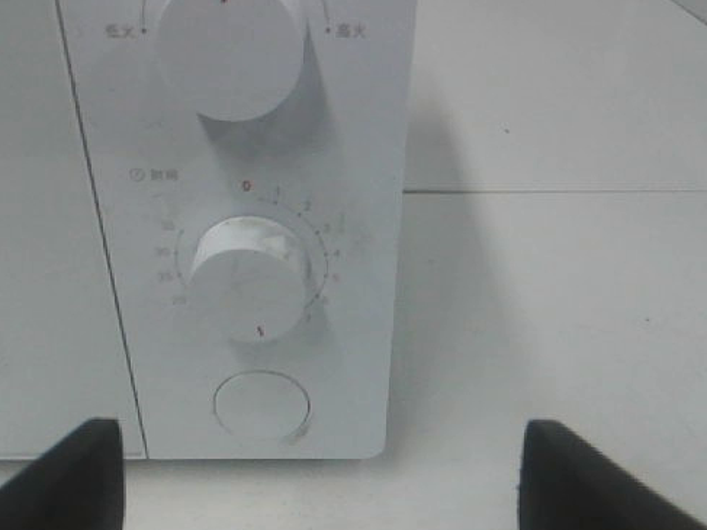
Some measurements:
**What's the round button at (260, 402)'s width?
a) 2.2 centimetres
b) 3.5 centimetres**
b

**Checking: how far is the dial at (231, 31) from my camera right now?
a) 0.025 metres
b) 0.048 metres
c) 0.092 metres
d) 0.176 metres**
d

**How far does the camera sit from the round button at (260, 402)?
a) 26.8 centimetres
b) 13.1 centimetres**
a

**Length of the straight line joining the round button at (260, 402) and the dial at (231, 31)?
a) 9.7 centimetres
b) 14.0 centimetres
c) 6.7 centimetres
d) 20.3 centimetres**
b

